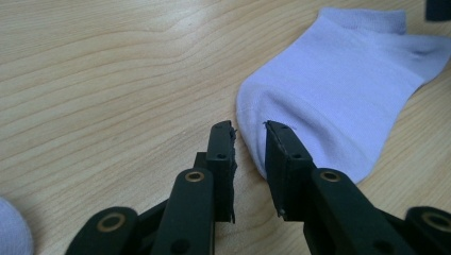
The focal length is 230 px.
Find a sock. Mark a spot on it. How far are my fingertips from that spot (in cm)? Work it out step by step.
Where the fingertips would meet: at (245, 142), depth ≈ 11.4 cm
Sock: at (334, 87), depth ≈ 14.4 cm
Forward = object depth - fingertip depth = 14.4 - 11.4 = 3.0 cm
Right of the fingertips ≈ 5.8 cm
Down from the fingertips ≈ -3.2 cm
Straight-line distance = √(forward² + right² + down²) = √(3.0² + 5.8² + (-3.2)²) = 7.3 cm
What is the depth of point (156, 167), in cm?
10.5
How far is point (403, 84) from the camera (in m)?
0.156
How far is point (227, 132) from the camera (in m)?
0.088
